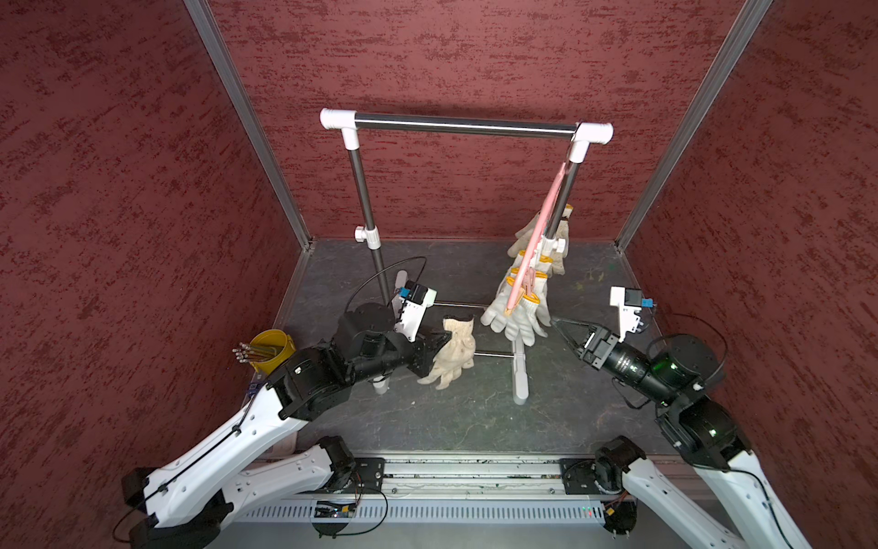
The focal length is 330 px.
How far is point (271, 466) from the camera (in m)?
0.558
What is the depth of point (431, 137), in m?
0.940
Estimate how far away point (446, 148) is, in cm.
97.0
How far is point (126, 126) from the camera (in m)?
0.578
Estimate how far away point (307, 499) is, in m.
0.724
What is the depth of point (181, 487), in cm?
38.8
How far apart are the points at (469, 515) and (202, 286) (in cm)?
78.2
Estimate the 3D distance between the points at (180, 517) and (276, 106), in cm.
90.0
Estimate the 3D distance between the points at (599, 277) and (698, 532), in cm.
73.7
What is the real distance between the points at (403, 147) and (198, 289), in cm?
63.0
